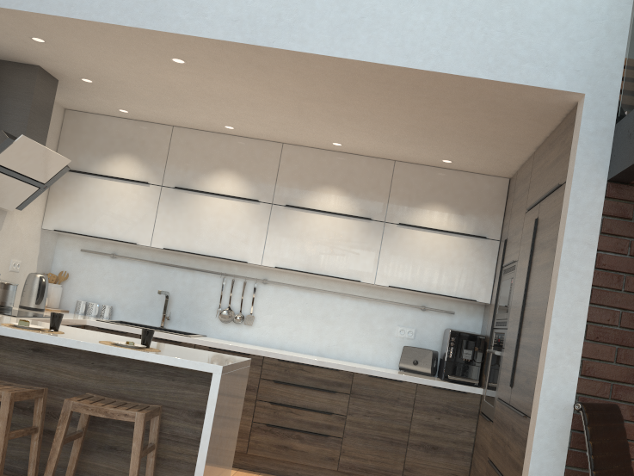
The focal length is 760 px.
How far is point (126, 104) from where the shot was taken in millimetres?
5491

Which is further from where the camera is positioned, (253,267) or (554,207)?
(253,267)

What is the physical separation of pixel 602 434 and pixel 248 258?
10.5 ft

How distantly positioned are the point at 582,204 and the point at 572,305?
47 centimetres

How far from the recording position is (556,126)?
13.7ft

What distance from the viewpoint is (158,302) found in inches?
240

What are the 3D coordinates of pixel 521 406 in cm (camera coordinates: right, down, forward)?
(104, 86, 382)

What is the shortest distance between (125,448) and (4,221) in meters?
2.28

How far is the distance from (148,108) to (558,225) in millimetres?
3114

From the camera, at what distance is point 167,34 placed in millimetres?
3825

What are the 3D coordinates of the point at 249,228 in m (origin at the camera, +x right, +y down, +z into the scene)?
(-0.51, -0.07, 5.77)

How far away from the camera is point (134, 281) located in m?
6.12

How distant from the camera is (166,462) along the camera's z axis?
3.78 metres

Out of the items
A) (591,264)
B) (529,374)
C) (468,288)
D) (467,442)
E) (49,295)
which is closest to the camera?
(591,264)

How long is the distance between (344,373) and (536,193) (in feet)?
6.08

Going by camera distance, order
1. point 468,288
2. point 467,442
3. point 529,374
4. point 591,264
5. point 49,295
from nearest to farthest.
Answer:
point 591,264, point 529,374, point 467,442, point 468,288, point 49,295

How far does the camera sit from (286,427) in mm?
5317

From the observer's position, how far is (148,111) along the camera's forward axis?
5.58 metres

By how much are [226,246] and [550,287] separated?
110 inches

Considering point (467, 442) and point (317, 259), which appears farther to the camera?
point (317, 259)

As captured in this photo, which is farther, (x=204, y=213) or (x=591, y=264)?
(x=204, y=213)

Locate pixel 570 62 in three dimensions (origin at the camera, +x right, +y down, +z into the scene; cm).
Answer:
(120, -83, 361)

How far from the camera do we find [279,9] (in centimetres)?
376
